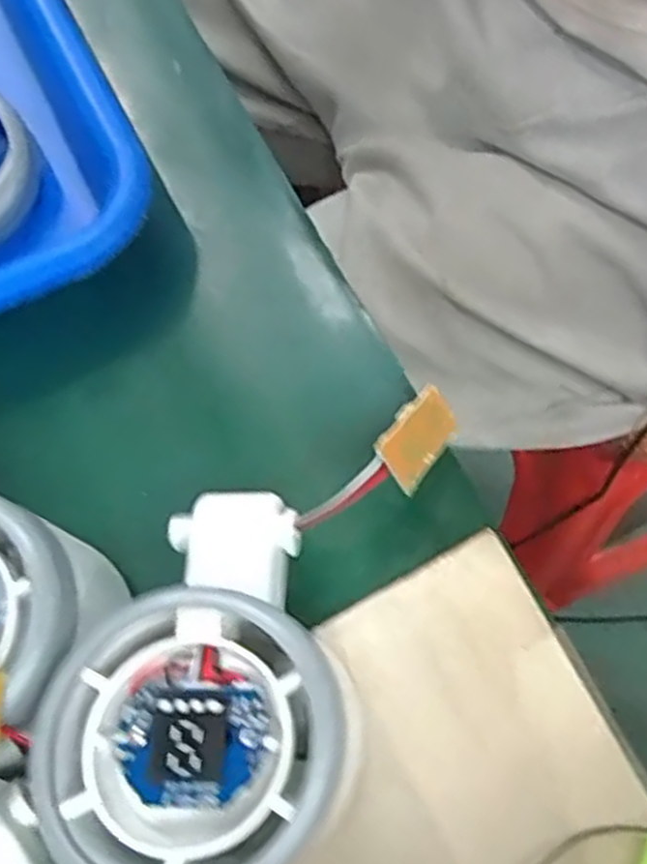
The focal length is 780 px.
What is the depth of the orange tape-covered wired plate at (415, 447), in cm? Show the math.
Opposite edges: (443, 397), (389, 475)
Real span ≈ 2.5 cm
Span in the image = √((443 − 389)² + (475 − 397)²) = 95 px
Depth = focal length × real span / span in the image = 780 × 2.5 / 95 = 20.5 cm
